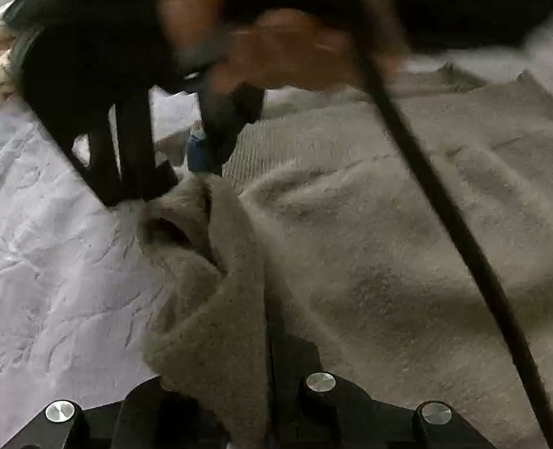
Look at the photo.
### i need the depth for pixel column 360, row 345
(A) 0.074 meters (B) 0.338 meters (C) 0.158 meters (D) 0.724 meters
C

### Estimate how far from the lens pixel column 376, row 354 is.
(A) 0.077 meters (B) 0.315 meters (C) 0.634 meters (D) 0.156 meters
D

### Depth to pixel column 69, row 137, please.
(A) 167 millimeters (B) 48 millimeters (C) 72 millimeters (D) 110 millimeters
D

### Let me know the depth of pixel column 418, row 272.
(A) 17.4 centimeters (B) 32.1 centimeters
A

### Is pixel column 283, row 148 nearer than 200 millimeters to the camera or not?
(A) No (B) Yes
A

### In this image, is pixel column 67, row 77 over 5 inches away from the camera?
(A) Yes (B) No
B

